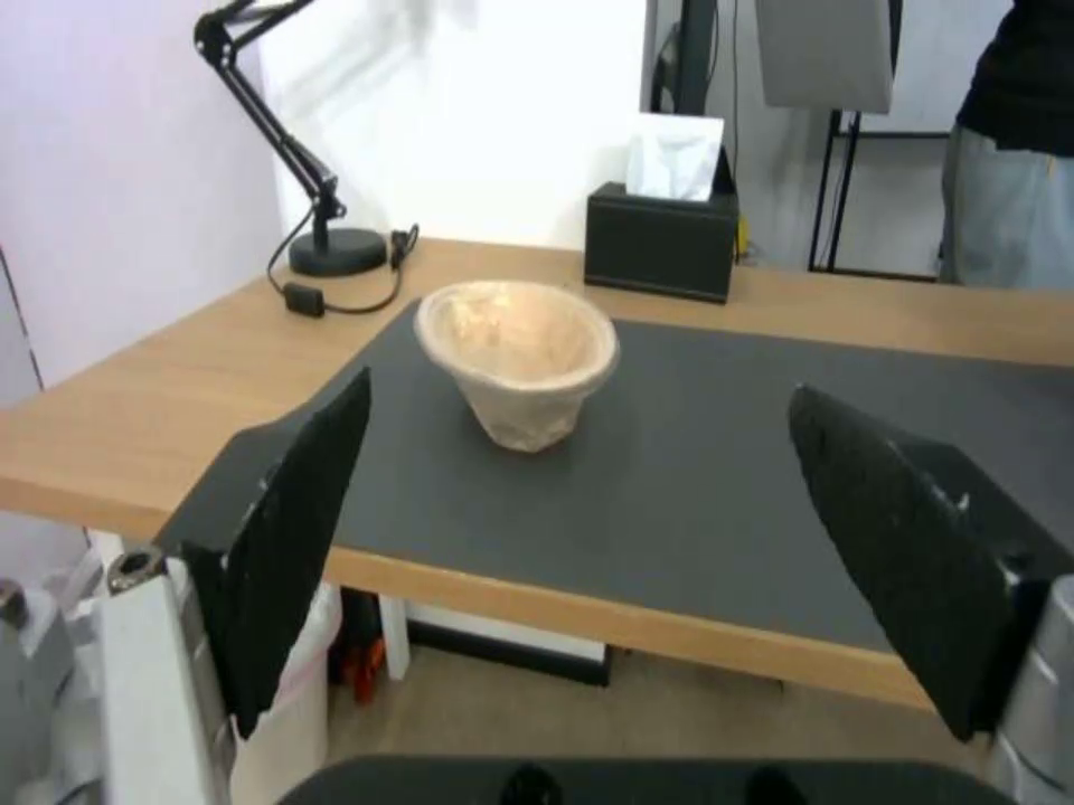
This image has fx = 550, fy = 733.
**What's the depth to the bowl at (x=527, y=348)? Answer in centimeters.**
About 51.5 cm from the camera.

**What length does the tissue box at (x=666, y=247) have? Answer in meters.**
My estimate is 0.192 m.

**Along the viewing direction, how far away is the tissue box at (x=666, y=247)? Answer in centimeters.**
Approximately 72.1 cm.

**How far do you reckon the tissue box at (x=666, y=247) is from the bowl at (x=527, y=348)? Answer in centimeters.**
About 29.8 cm.

